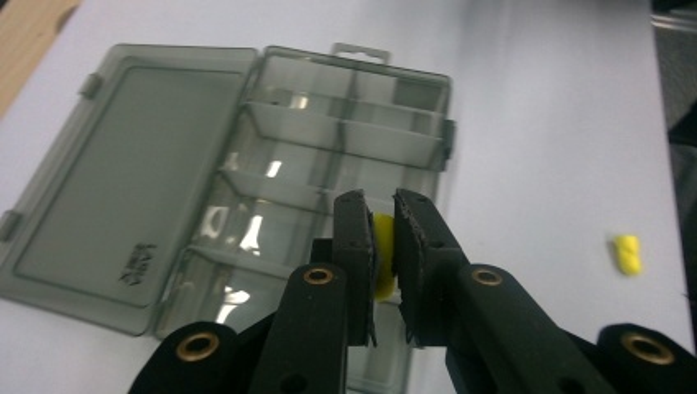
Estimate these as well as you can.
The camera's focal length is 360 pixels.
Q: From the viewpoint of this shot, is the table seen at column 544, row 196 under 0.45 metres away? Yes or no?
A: yes
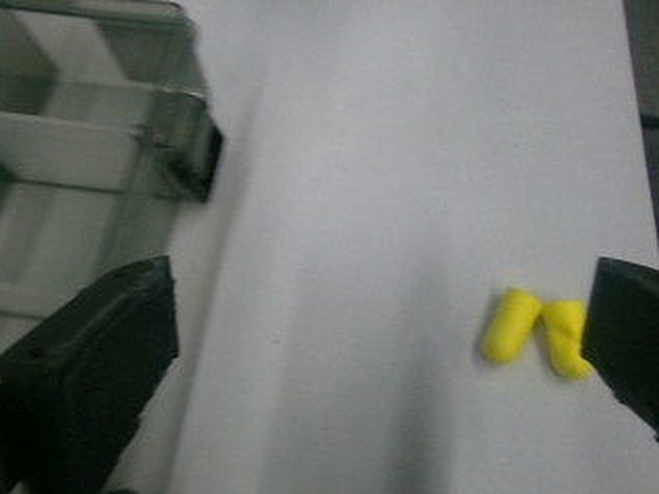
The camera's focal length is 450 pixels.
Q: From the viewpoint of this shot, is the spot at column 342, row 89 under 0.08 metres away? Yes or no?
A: no
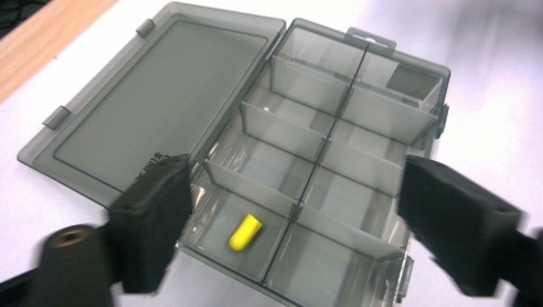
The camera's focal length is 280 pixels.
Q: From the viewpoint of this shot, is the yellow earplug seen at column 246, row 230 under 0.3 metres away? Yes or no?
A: yes
